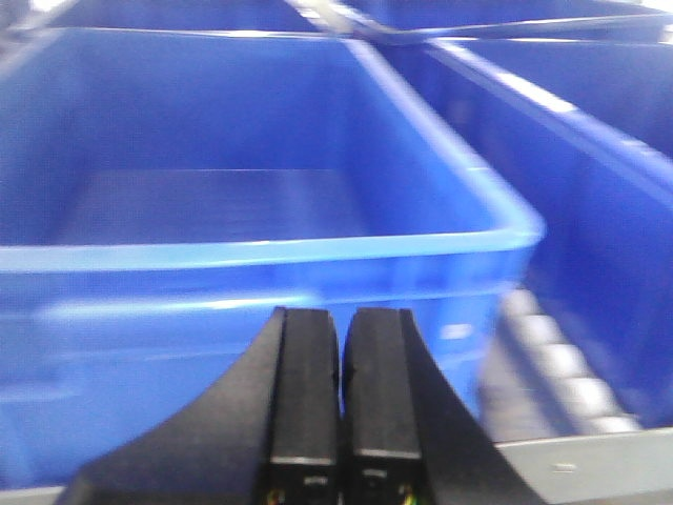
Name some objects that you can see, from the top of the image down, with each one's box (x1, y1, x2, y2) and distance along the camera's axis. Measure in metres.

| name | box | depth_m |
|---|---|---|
| blue plastic bin | [0, 28, 543, 487] | 0.567 |
| blue plastic bin | [386, 39, 673, 427] | 0.392 |

